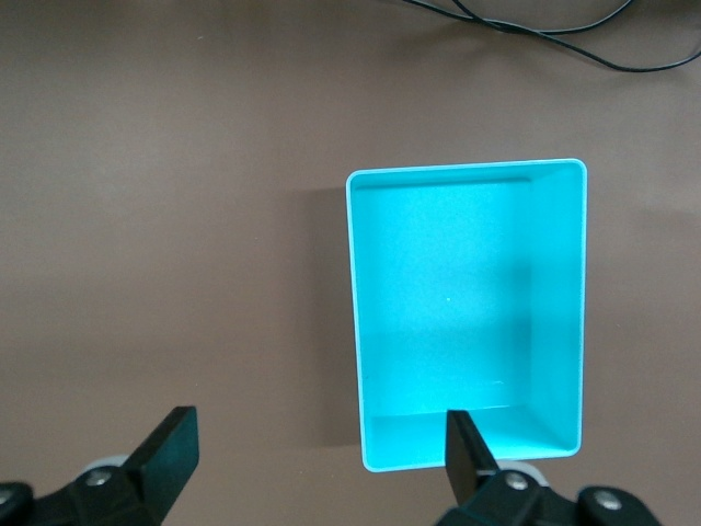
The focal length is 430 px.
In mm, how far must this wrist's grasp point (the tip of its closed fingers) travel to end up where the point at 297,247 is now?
374

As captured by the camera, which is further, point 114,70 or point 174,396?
point 174,396

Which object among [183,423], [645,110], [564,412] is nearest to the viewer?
[183,423]

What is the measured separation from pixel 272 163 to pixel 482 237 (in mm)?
274

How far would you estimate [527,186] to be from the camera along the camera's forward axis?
52.4 cm

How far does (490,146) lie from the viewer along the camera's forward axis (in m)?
0.516

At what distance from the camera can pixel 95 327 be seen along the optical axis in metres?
0.528

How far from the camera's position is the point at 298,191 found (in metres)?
0.515

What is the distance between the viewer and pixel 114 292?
523 mm

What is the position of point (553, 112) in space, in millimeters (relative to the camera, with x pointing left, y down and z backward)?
(-244, -186, -513)

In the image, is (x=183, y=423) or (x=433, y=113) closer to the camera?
(x=183, y=423)

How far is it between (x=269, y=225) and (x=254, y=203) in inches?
1.26

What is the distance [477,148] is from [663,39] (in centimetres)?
25.7

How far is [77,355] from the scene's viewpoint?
532mm

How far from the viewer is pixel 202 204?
513 millimetres

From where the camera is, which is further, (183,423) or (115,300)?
(115,300)

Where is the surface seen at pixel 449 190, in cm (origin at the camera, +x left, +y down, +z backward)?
(-11.8, -9.2, -52.1)

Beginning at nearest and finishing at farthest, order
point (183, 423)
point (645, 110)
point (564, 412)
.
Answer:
point (183, 423) → point (564, 412) → point (645, 110)

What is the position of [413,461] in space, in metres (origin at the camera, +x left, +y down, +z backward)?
(-0.066, 0.216, -0.463)

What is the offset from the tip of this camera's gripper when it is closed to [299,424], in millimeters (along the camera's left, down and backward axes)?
(59, 149, -389)

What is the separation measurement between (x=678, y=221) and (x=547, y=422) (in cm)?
30.6

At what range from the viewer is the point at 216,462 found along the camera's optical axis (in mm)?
556

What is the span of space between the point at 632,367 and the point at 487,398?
0.651ft

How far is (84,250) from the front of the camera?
1.692ft

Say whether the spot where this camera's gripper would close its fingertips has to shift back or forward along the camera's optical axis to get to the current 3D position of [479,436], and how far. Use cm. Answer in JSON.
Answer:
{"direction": "back", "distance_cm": 3.6}

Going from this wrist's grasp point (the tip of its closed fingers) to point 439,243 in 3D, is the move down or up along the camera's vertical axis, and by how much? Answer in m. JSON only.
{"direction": "up", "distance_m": 0.086}
